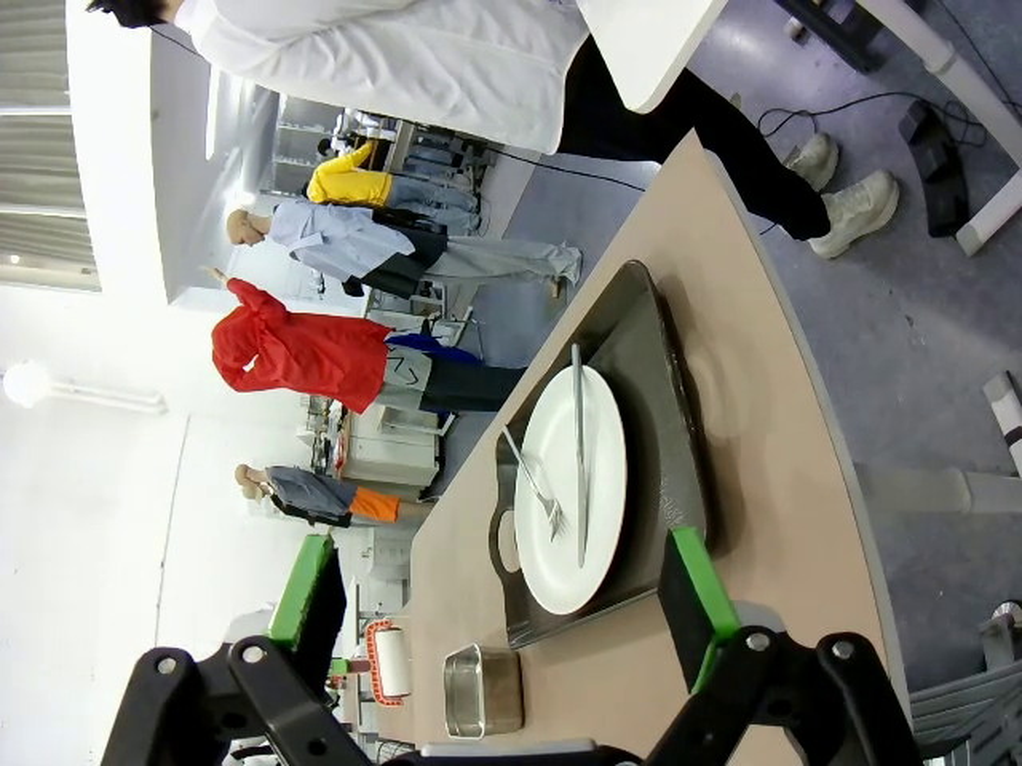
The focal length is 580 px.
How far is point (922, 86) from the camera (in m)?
1.00
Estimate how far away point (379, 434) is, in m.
4.63
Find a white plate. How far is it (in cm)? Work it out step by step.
Location: (562, 586)
Endpoints: (570, 367), (570, 612)
Span in the image = 612 − 367 = 245 px
Actual span ≈ 25.5 cm
Distance from the camera = focal length × actual span / span in the image = 580 × 25.5 / 245 = 60.4 cm
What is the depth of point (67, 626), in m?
3.82
